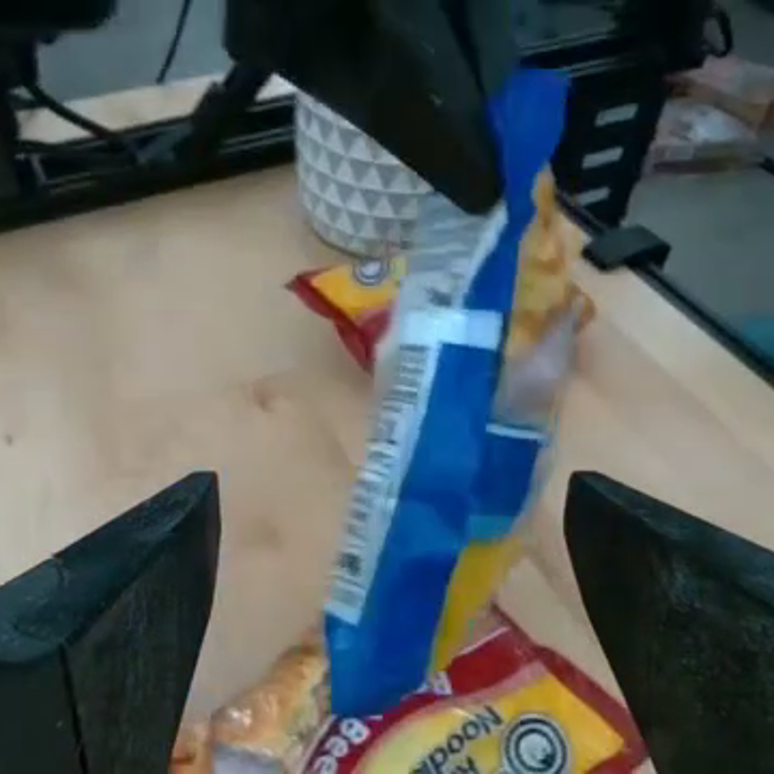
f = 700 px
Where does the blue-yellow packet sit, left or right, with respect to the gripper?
right
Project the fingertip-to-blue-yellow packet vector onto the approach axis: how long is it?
1.0 inches
